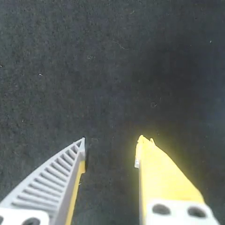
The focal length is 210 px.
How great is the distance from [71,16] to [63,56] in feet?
0.16

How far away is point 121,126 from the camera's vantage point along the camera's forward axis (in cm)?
26.8

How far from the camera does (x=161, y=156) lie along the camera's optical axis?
0.11 meters

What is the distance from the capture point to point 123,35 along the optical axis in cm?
26.1

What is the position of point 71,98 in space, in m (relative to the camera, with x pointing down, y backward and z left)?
(-0.017, -0.260, 0.050)

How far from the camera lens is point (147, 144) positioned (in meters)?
0.13

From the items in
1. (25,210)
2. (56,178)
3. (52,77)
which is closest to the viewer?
(25,210)

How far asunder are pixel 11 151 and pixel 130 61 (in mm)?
181

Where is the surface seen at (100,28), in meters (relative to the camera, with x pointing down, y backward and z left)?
(-0.102, -0.258, 0.015)

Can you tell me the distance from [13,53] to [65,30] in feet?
0.22

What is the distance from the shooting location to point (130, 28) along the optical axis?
0.26 metres

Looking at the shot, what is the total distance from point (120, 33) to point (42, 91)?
0.12m

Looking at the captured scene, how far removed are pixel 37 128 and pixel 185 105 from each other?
0.19 meters

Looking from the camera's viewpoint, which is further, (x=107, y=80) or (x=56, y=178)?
(x=107, y=80)

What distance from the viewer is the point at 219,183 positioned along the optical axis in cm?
28.4

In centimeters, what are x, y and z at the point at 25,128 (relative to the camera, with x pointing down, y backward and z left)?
(2.0, -25.8, 10.5)

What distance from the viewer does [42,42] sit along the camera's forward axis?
0.829 feet

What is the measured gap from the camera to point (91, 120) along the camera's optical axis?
0.26 meters

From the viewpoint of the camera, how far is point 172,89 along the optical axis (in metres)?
0.27

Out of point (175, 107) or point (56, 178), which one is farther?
point (175, 107)

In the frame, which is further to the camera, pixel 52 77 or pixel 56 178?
pixel 52 77

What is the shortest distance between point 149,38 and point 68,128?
15.0cm

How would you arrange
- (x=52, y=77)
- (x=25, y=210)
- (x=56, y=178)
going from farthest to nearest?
1. (x=52, y=77)
2. (x=56, y=178)
3. (x=25, y=210)
